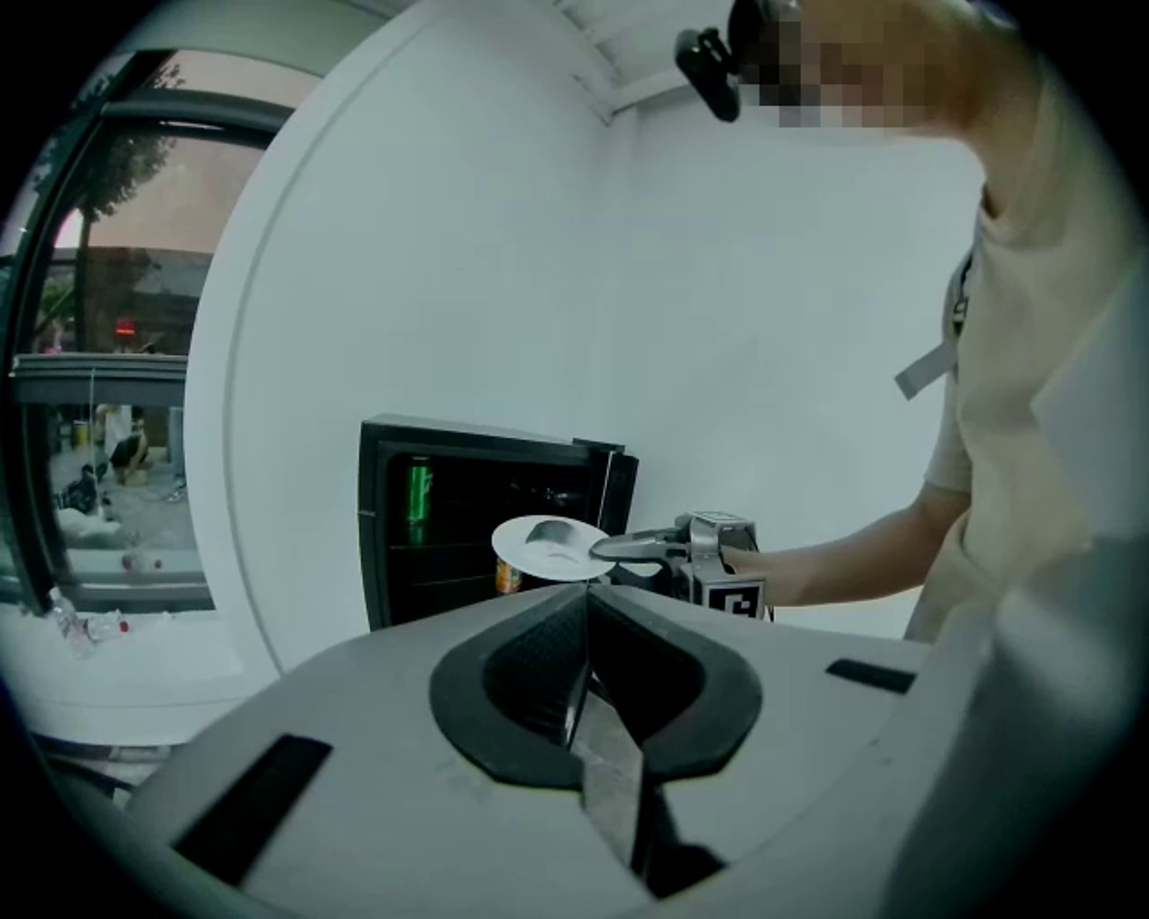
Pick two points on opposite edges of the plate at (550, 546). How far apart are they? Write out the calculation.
Real span ~ 11.1 cm
Opposite edges: (494, 549), (589, 549)
Apparent span = 589 - 494 = 95 px
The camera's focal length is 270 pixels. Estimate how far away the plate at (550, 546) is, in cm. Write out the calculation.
Depth = focal length * real span / apparent span = 270 * 11.1 / 95 = 31.5 cm
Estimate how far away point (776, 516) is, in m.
0.590
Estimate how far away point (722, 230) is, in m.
0.636
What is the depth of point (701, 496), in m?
0.705
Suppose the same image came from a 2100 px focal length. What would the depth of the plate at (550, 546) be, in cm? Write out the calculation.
Depth = focal length * real span / apparent span = 2100 * 11.1 / 95 = 245.4 cm
